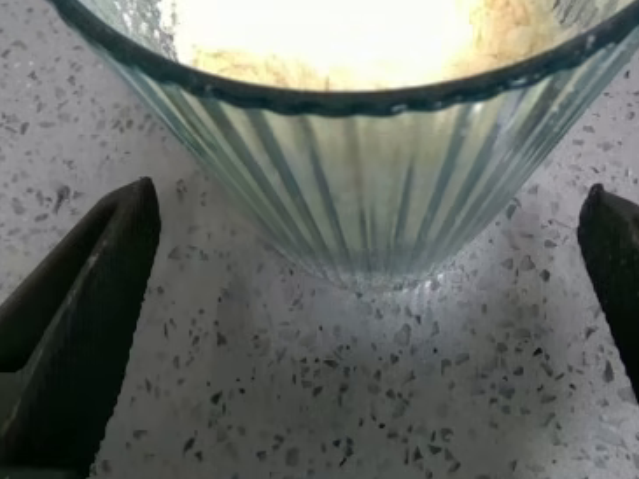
What's the length of the vector from the surface at x=501, y=301 to the surface at x=51, y=189 (centimeters)? Round it.
14 centimetres
Of the surface at x=51, y=189 and the surface at x=6, y=409, which lies nearer to the camera?
the surface at x=6, y=409
How far does the camera sit from the surface at x=501, y=301 (centimeters)? Round it.
15 centimetres
Check whether the distance from the camera to the surface at x=37, y=395 exceeds 3.7 centimetres.
yes
